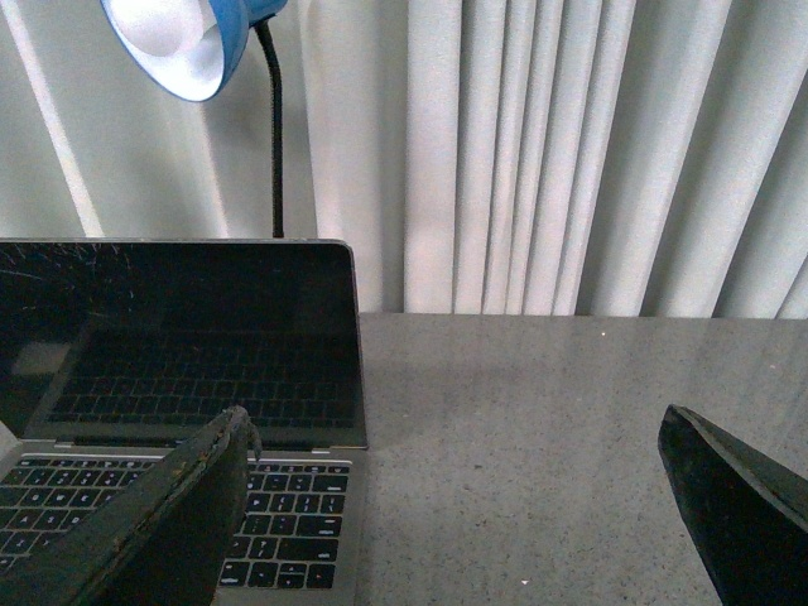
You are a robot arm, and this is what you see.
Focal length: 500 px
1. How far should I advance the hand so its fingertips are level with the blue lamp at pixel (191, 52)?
~0.321 metres.
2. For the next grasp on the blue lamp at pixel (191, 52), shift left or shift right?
Left.
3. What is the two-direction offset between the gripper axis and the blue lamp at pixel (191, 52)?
0.160 metres left, 0.050 metres up.
